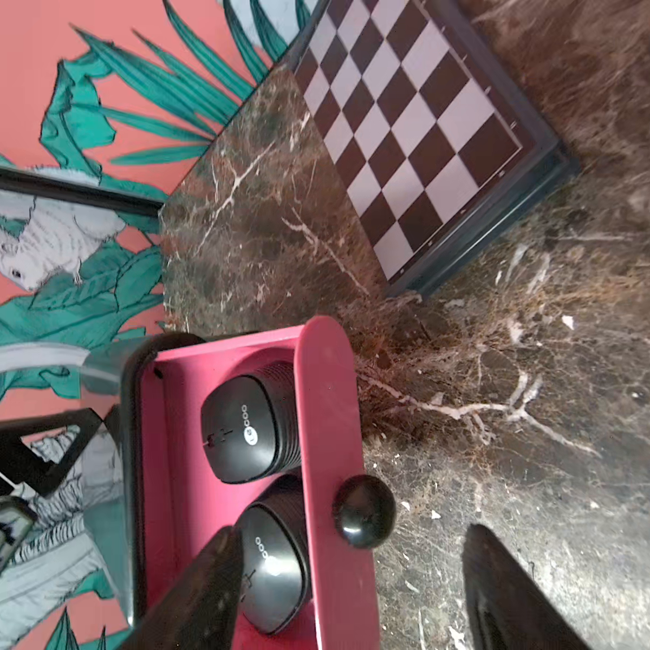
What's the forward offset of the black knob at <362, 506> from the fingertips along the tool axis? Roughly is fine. About 2 in
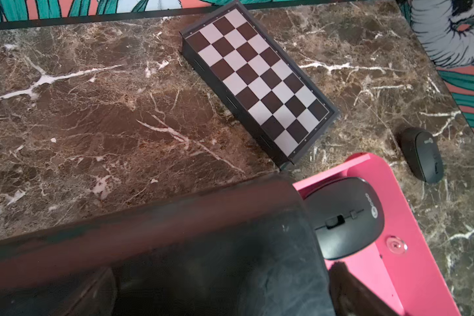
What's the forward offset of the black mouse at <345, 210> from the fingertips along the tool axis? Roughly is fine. About 3 in
